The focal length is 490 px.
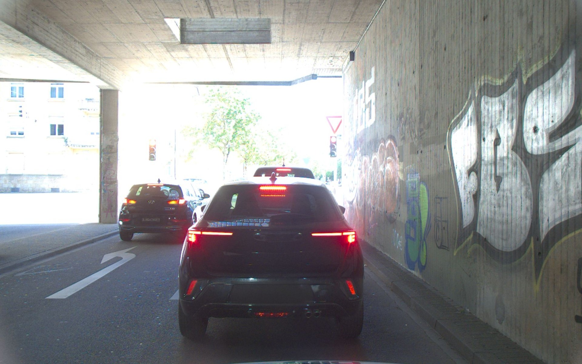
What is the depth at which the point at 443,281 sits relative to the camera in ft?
21.3

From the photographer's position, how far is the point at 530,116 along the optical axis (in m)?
4.33

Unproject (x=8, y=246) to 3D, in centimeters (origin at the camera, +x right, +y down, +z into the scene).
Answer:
(-596, 133, 1014)

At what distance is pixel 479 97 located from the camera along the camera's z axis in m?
5.41

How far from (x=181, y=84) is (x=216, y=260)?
1412 centimetres

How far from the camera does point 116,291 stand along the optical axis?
262 inches

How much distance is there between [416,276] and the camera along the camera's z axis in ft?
24.5

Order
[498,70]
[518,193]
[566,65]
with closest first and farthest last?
[566,65], [518,193], [498,70]

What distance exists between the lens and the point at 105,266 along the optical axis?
856cm

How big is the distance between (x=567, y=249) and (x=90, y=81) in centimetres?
1328

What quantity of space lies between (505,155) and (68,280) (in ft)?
20.2

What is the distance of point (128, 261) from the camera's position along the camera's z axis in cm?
897

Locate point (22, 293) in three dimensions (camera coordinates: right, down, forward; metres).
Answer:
(-3.63, 1.44, 6.51)

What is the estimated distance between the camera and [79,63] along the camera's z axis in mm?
12213

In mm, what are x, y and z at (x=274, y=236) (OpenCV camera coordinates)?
(-181, 472, 4210)

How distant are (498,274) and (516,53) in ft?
6.76

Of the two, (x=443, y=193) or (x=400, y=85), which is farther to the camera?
(x=400, y=85)

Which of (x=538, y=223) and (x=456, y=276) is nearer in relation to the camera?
(x=538, y=223)

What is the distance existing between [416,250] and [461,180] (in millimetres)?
2162

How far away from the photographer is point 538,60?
416 centimetres

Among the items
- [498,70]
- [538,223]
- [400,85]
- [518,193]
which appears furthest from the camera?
[400,85]

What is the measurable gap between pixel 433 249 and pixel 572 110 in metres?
3.48
